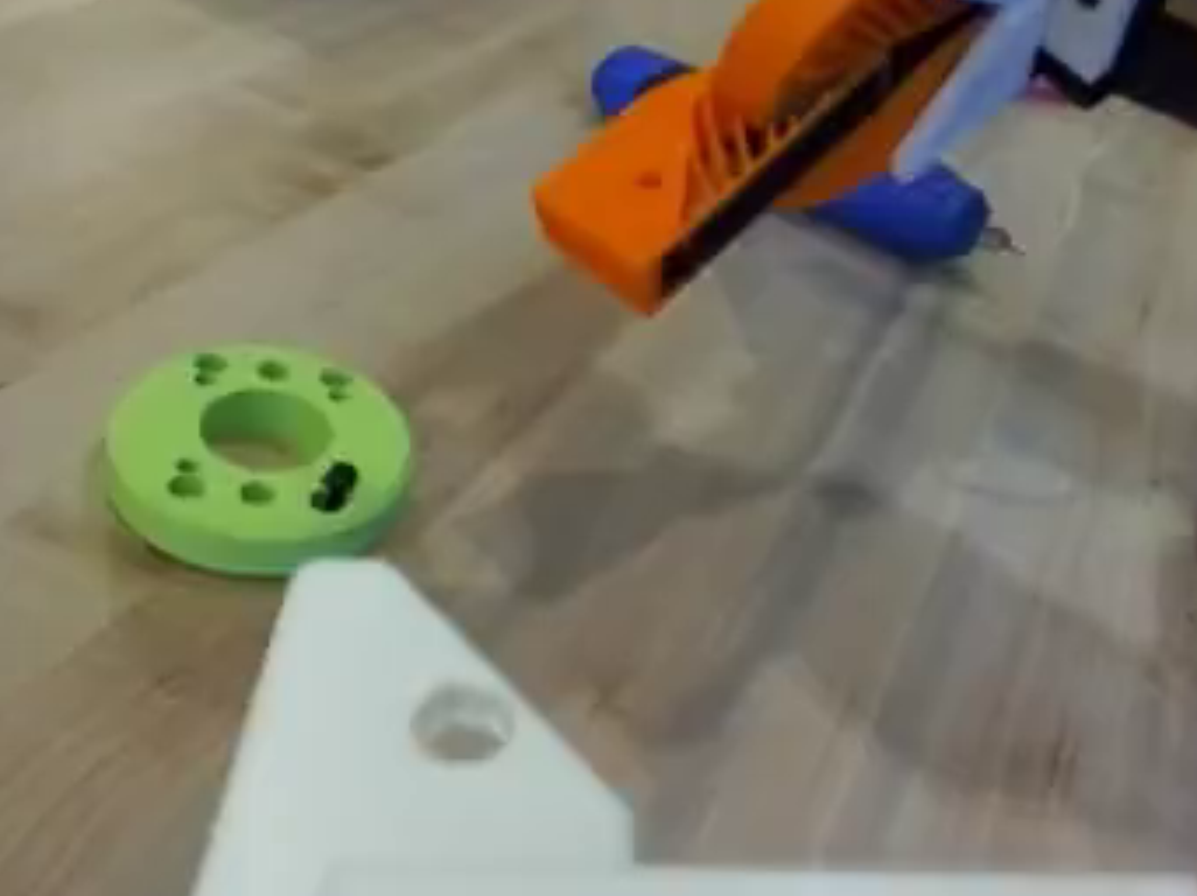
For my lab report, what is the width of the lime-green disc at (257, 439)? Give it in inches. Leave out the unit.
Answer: 3.3
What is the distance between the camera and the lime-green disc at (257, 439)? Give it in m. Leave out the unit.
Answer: 0.401
